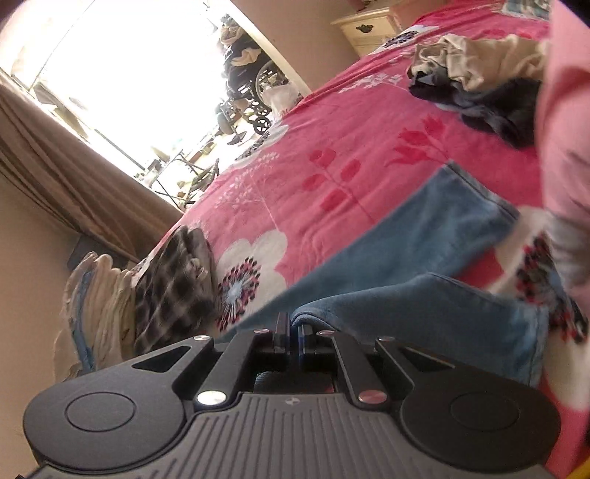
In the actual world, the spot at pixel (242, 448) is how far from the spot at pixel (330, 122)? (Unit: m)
0.65 m

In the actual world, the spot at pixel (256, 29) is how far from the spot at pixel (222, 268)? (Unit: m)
1.48 m

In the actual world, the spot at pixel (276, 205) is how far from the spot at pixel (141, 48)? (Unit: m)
2.41 m

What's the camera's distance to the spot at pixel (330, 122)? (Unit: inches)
23 in

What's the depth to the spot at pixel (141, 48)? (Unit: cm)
163 cm

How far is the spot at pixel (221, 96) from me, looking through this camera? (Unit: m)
1.97 m

